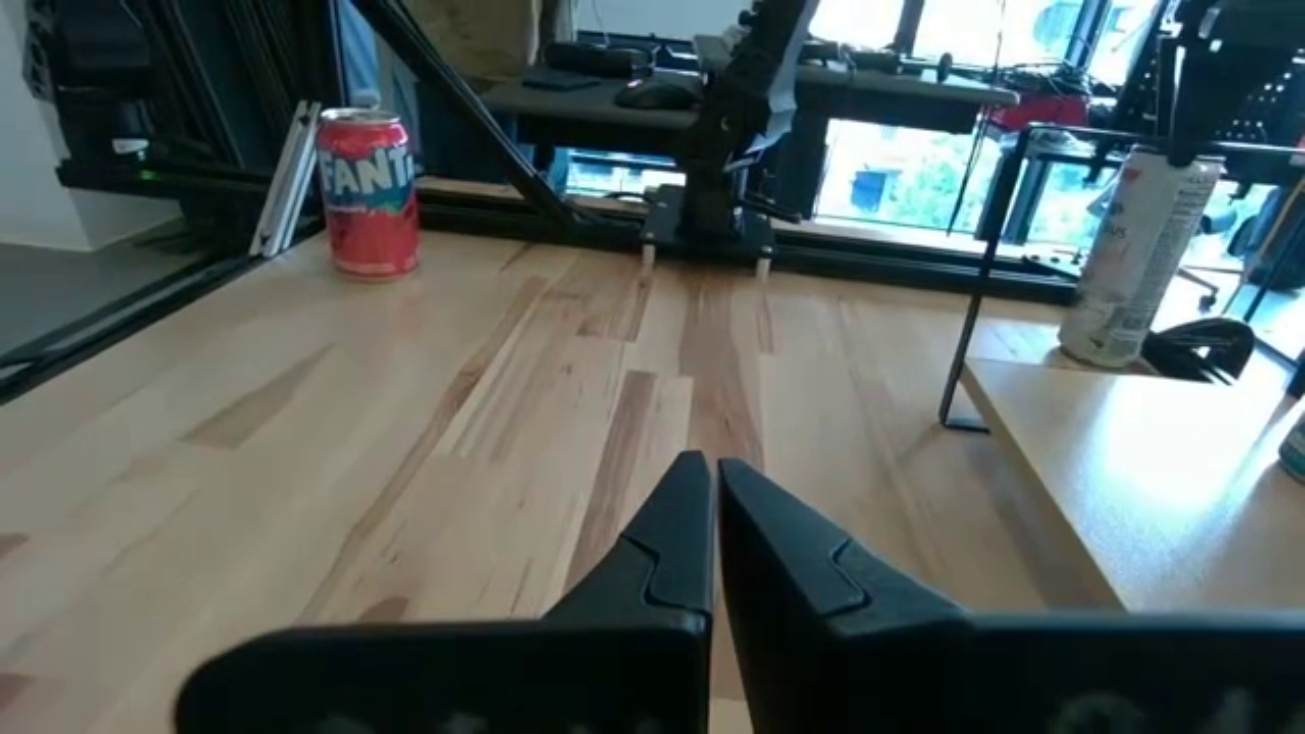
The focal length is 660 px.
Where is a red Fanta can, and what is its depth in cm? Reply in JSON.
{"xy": [372, 192], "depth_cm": 48.2}
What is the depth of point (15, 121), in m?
2.46
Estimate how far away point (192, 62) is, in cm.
217.1
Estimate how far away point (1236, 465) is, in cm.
32.3
